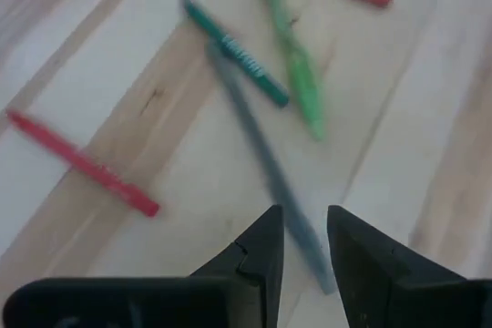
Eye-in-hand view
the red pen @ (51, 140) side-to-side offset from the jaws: Left: 12.4 cm
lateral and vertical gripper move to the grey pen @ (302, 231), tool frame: Right: 0.2 cm / down: 3.2 cm
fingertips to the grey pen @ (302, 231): 5.1 cm
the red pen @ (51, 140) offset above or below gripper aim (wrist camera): Up: 1.6 cm
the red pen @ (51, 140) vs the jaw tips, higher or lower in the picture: Higher
